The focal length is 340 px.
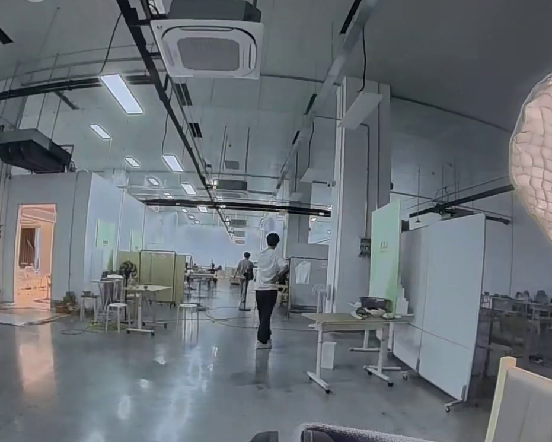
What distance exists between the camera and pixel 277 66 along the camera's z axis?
6.34 metres

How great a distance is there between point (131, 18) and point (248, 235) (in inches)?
217.23

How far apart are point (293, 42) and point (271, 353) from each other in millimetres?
5150

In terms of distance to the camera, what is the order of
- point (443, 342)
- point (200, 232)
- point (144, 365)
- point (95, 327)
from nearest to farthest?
point (443, 342) → point (144, 365) → point (95, 327) → point (200, 232)

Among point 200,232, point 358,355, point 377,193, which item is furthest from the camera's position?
point 200,232

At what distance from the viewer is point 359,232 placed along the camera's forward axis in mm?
6270

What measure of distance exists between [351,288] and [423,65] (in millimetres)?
4443

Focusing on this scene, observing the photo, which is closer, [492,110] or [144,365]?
[144,365]

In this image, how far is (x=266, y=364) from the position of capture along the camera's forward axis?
3.81m

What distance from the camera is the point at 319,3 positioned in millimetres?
4519

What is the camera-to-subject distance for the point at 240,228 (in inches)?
303.78

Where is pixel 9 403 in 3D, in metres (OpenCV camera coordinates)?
(-2.294, 1.390, 1.973)

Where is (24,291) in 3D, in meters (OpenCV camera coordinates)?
(-5.418, 1.229, 5.853)

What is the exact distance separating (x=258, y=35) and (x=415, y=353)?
12.337ft

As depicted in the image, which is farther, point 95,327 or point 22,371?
point 95,327

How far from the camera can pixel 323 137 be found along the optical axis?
7.58 metres

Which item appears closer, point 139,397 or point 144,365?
point 139,397

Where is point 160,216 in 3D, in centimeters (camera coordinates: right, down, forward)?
(-255.8, -15.2, 731.7)

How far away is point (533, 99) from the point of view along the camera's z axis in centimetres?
90.7

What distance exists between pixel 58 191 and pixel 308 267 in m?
5.75

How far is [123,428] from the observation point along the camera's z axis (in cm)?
196.2

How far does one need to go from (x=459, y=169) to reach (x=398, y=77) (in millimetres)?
3253

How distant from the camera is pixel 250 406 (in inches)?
101.60
